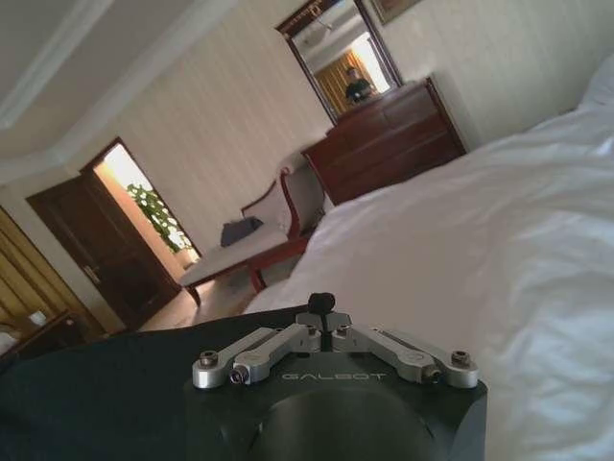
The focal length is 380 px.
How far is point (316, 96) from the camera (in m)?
3.445
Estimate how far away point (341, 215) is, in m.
1.579
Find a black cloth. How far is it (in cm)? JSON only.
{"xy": [355, 90], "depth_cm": 328.0}
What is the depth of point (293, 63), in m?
3.392
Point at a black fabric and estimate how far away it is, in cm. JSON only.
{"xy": [235, 230], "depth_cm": 400.4}
